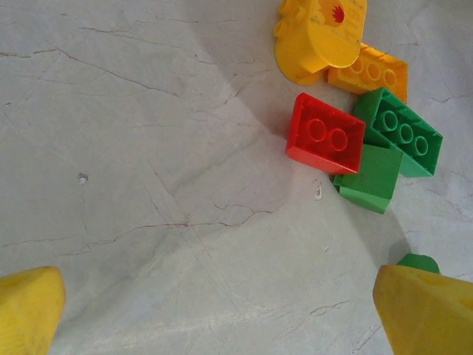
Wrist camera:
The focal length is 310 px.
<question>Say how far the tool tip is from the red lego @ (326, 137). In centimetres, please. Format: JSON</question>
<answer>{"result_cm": 11.5}</answer>
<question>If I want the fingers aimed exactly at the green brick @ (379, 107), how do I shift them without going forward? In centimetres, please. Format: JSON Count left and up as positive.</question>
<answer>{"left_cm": -10.7, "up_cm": 1.8}</answer>
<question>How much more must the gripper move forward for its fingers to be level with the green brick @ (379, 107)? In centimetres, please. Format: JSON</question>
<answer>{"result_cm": 13.1}</answer>
